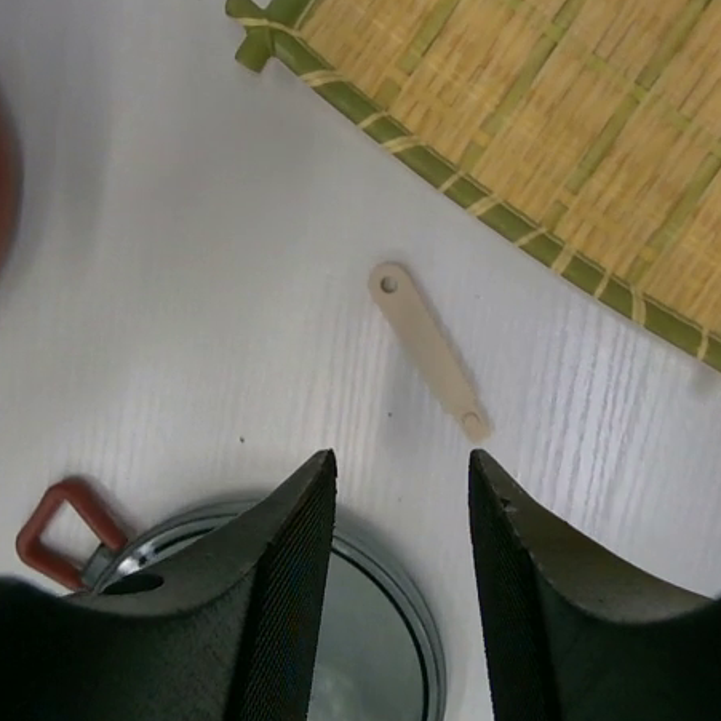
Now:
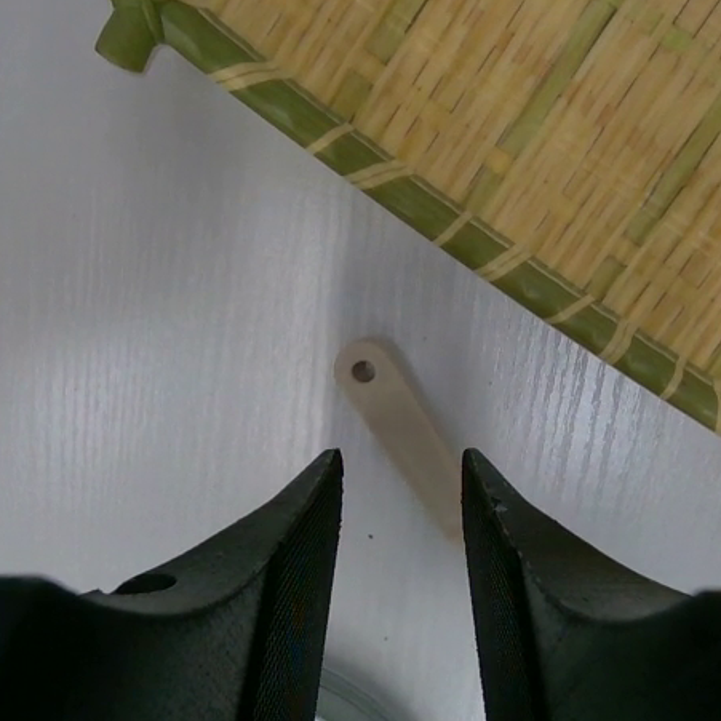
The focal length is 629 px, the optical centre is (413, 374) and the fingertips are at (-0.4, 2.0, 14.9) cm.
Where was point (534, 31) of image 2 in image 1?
[504, 57]
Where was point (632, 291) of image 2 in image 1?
[572, 225]
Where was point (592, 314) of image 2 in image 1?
[545, 239]
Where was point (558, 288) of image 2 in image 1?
[522, 222]
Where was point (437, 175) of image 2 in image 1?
[441, 145]
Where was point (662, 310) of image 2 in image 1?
[593, 238]
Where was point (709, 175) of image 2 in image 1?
[620, 148]
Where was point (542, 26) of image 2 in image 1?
[509, 54]
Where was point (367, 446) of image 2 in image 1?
[390, 340]
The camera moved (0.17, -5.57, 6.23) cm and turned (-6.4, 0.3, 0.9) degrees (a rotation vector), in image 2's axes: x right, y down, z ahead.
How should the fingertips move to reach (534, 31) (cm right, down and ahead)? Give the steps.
Same point in image 1: (504, 57)
Lens distortion: small
Corrected for the turn = (504, 57) rotated by (6.4, -0.3, -0.9) degrees = (501, -38)
Disparity in y = -38 - 31 = -69 px
Pixels from centre = -38 - 374 = -412 px
Depth = (focal length * move down - pixels from centre * move ahead) / disparity = (629 * (-5.57) - (-412) * 6.23) / (-69) = (-3503.53 - (-2566.76)) / (-69) = -936.77 / (-69) = 13.6 cm
Right of the camera = (x - centre x) * depth / focal length = (534 - 413) * 13.6 / 629 = 2.6 cm
Down from the camera = (y - centre y) * depth / focal length = (31 - 374) * 13.6 / 629 = -7.4 cm
From the fingertips = (right, down, depth) - fingertips = (2.6, -7.4, 13.6) - (-0.4, 2.0, 14.9) = (3.0, -9.4, -1.3) cm
Would closing now pinch that exact spot? no
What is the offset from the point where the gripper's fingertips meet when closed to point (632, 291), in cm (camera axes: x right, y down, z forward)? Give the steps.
Same point in image 1: (572, 225)
Lens distortion: small
Corrected for the turn = (572, 225) rotated by (6.4, -0.3, -0.9) degrees = (571, 146)
Disparity in y = 146 - 291 = -145 px
Pixels from centre = 146 - 374 = -228 px
Depth = (focal length * move down - pixels from centre * move ahead) / disparity = (629 * (-5.57) - (-228) * 6.23) / (-145) = (-3503.53 - (-1420.44)) / (-145) = -2083.09 / (-145) = 14.4 cm
Right of the camera = (x - centre x) * depth / focal length = (632 - 413) * 14.4 / 629 = 5.0 cm
Down from the camera = (y - centre y) * depth / focal length = (291 - 374) * 14.4 / 629 = -1.9 cm
From the fingertips = (right, down, depth) - fingertips = (5.0, -1.9, 14.4) - (-0.4, 2.0, 14.9) = (5.4, -3.9, -0.5) cm
Would closing now pinch that exact spot? no
